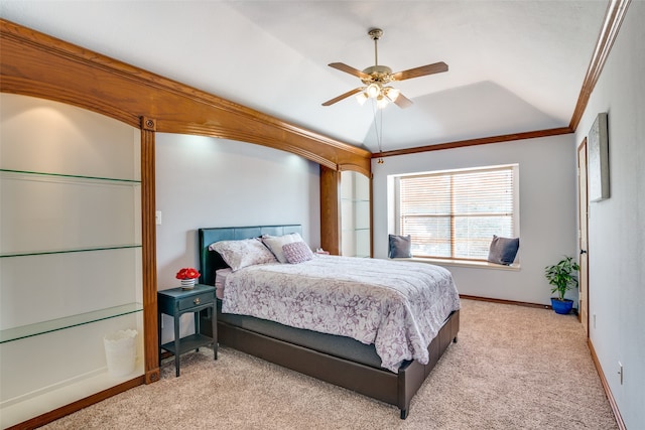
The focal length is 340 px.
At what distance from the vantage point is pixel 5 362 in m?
2.26

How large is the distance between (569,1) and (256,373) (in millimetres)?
3440

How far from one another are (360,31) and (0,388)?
3789 mm

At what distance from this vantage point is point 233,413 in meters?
2.28

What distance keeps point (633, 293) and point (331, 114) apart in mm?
3764

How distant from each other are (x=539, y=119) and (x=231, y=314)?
15.1ft

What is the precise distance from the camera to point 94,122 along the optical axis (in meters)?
2.68

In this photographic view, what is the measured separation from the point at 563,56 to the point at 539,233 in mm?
2735

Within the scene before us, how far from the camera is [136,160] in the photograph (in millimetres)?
2729

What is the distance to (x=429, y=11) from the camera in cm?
261

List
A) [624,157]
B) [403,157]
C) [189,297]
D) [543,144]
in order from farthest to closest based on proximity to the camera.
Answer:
[403,157], [543,144], [189,297], [624,157]

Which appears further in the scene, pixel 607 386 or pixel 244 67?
pixel 244 67

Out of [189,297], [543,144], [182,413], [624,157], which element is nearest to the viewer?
[624,157]

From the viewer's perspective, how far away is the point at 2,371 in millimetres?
2246

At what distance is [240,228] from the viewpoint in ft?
13.1

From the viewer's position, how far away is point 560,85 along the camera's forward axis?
131 inches

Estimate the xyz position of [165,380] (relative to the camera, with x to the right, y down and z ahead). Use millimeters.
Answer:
(-1279, 1349, 2736)

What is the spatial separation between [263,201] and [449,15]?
2883mm

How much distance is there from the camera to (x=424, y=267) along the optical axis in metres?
3.30

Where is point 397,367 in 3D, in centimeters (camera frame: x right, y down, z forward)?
(50, 102, 225)

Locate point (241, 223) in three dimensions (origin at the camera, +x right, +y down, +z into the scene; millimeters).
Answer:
(-989, 98, 4090)

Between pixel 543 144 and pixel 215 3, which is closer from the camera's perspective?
pixel 215 3

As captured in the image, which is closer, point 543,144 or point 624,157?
point 624,157
